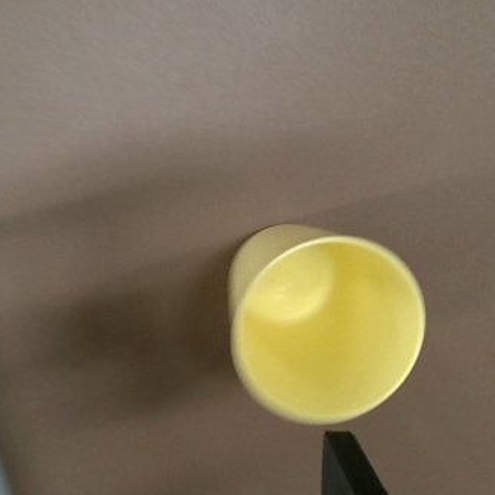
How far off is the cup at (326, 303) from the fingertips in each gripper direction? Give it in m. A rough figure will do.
Right by 0.08 meters / up by 0.01 meters / forward by 0.14 meters.
